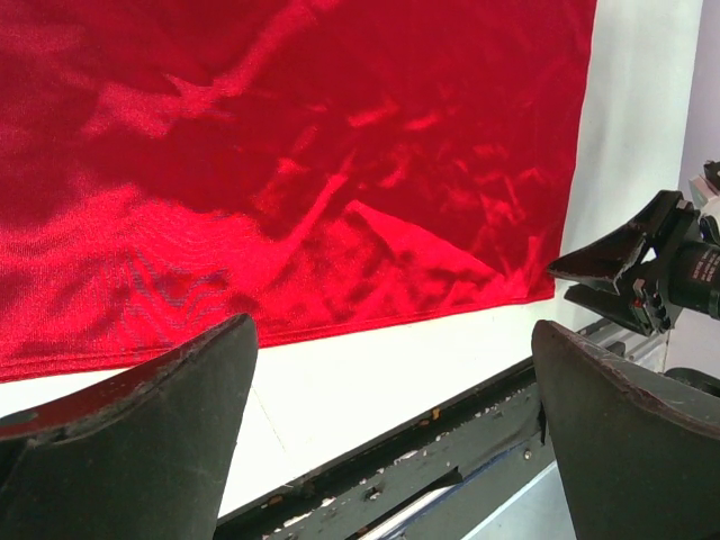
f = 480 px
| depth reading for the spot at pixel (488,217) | 39 cm. |
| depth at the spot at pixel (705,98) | 67 cm. |
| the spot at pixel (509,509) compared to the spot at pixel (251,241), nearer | The spot at pixel (251,241). |
